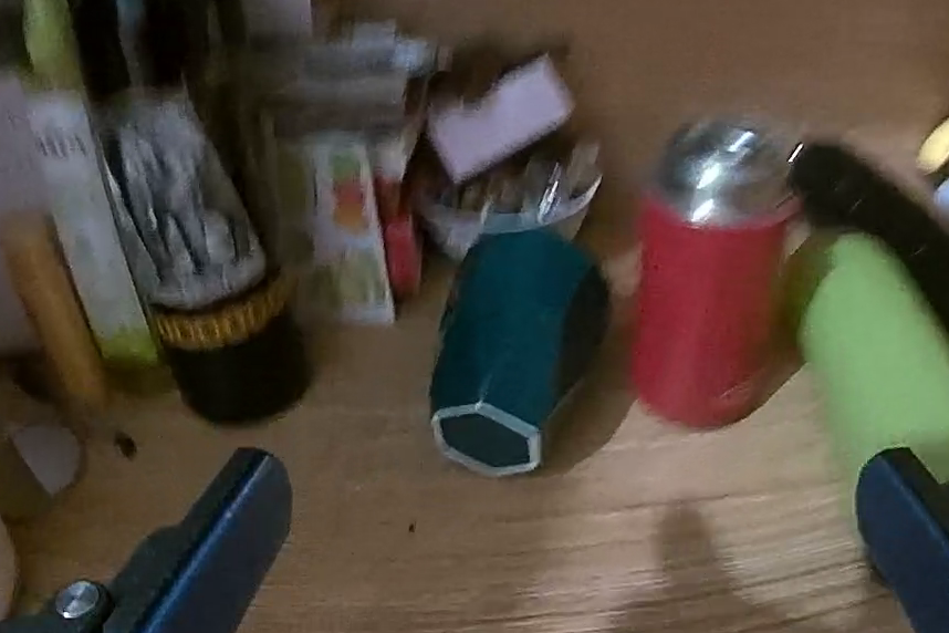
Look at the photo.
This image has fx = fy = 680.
Question: Would turning the camera right reduce the error in centring the dark wine bottle at pixel (159, 18)?
Answer: No

Question: Poking the green cup at pixel (528, 312) so it drifts away from the dark wine bottle at pixel (159, 18): right or left side, as the camera sees it?
Answer: Left

Question: Going from the bottom of the image toward the top, which do you get to later: the dark wine bottle at pixel (159, 18) or the green cup at pixel (528, 312)?
Answer: The dark wine bottle

